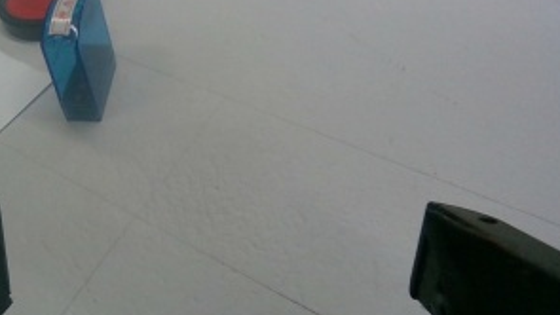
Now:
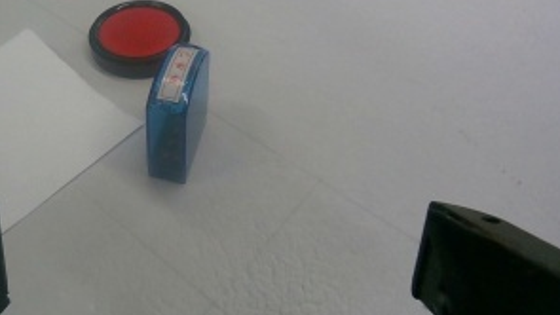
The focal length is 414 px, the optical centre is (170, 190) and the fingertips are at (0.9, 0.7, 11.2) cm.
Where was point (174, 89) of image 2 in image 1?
[63, 24]
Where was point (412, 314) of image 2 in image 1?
[317, 193]
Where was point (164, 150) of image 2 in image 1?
[75, 94]
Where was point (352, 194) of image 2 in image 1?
[255, 103]
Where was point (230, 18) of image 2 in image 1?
out of view
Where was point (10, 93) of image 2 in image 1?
out of view
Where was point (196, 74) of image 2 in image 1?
[82, 8]
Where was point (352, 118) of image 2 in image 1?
[251, 40]
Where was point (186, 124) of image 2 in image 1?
[81, 55]
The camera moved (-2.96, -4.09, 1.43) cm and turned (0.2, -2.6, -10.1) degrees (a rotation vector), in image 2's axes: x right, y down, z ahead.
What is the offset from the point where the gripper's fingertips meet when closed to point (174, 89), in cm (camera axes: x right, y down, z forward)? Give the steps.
Match in image 1: (63, 24)
Lens distortion: small
With the camera's turn undone = (63, 24) rotated by (-0.2, 2.6, 10.1) degrees = (113, 13)
Disparity in y = 13 - 89 = -76 px
Pixels from centre = 13 - 190 = -177 px
Depth = (focal length × move down - pixels from centre × move ahead) / disparity = (414 × (-4.09) - (-177) × 1.43) / (-76) = (-1693.26 - (-253.11)) / (-76) = -1440.15 / (-76) = 18.9 cm
Right of the camera = (x - centre x) × depth / focal length = (174 - 170) × 18.9 / 414 = 0.2 cm
Down from the camera = (y - centre y) × depth / focal length = (89 - 190) × 18.9 / 414 = -4.6 cm
From the fingertips = (right, down, depth) - fingertips = (0.2, -4.6, 18.9) - (0.9, 0.7, 11.2) = (-0.7, -5.3, 7.7) cm
Would the fingertips close on that exact spot? no
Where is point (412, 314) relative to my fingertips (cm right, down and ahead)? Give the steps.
Match in image 1: (317, 193)
Lens distortion: small
With the camera's turn undone = (317, 193) rotated by (-0.2, 2.6, 10.1) degrees = (335, 222)
Disparity in y = 222 - 314 = -92 px
Pixels from centre = 222 - 190 = 32 px
Depth = (focal length × move down - pixels from centre × move ahead) / disparity = (414 × (-4.09) - 32 × 1.43) / (-92) = (-1693.26 - 45.76) / (-92) = -1739.02 / (-92) = 18.9 cm
Right of the camera ≈ 11.2 cm
Down from the camera ≈ 5.7 cm
From the fingertips = (right, down, depth) - fingertips = (11.2, 5.7, 18.9) - (0.9, 0.7, 11.2) = (10.3, 5.0, 7.7) cm
Would the fingertips close on that exact spot? no
